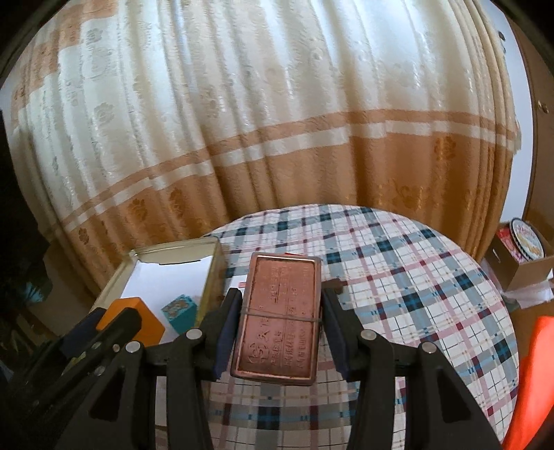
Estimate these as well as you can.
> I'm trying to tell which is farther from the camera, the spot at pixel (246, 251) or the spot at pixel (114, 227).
It's the spot at pixel (114, 227).
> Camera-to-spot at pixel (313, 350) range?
Close to 94 millimeters.
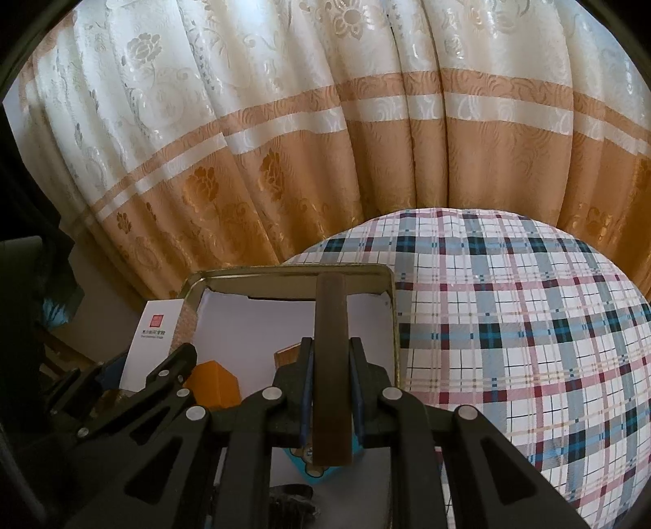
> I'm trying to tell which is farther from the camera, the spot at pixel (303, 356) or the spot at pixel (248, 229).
It's the spot at pixel (248, 229).
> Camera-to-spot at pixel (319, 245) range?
Close to 300 millimeters.
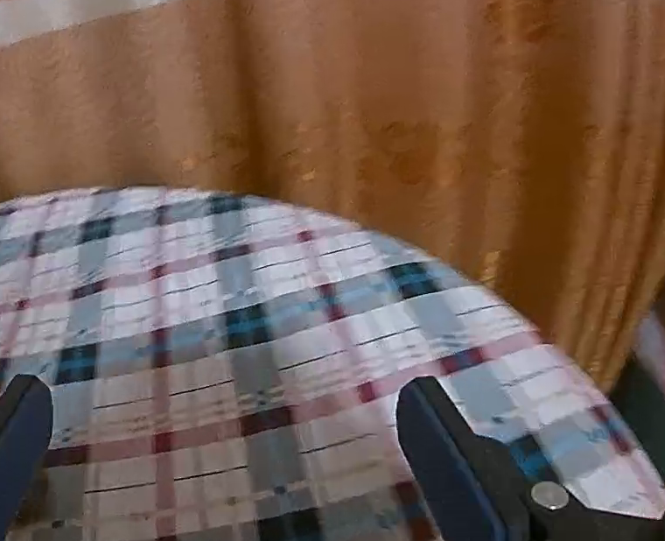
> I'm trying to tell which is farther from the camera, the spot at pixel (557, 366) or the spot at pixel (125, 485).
It's the spot at pixel (557, 366).
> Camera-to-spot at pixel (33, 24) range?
Close to 315 millimeters.
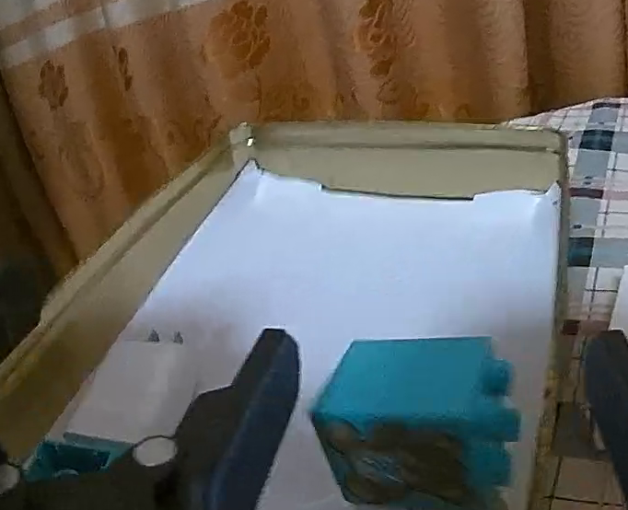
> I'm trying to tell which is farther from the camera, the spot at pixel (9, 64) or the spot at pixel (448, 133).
It's the spot at pixel (9, 64).
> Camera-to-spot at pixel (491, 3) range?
Close to 416 millimeters.
